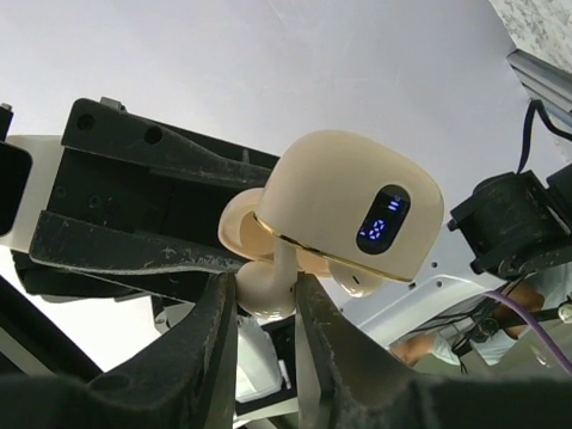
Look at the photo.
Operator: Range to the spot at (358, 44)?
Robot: 28.4 in
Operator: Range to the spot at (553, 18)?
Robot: 16.6 in
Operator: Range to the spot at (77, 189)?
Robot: 8.8 in
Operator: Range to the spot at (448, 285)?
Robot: 19.0 in
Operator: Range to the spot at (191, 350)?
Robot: 3.4 in
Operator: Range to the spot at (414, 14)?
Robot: 27.5 in
